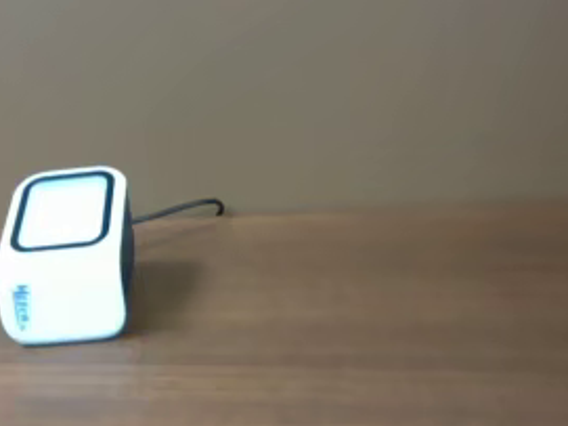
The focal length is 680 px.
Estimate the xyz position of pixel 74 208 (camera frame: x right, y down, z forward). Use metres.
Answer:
(-0.154, -0.003, 0.484)

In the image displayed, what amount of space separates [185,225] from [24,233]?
0.181 m

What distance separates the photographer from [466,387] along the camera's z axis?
0.395m

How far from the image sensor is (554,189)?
24.14 inches

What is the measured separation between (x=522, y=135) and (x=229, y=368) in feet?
1.080

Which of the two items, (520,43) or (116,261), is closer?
(116,261)

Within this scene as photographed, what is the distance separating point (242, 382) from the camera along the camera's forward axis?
41.0 centimetres

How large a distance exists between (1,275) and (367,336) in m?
0.249

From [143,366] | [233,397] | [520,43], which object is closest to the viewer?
[233,397]

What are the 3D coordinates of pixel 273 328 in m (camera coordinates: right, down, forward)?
(-0.008, 0.078, 0.461)

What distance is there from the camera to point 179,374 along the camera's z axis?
0.421m

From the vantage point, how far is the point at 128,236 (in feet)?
1.656

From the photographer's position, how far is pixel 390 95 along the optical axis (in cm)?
58.5

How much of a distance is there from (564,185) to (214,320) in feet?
1.089

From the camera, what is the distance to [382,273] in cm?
52.0

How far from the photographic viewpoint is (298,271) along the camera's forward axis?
1.748 ft

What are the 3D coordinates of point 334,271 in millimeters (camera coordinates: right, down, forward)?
(37, 45, 529)

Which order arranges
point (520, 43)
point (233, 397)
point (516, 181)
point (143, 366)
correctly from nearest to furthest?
1. point (233, 397)
2. point (143, 366)
3. point (520, 43)
4. point (516, 181)

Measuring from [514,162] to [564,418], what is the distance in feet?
0.935

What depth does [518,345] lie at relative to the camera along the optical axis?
0.427 metres

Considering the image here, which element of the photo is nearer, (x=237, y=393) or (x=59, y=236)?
(x=237, y=393)

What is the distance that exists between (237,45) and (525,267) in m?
0.285
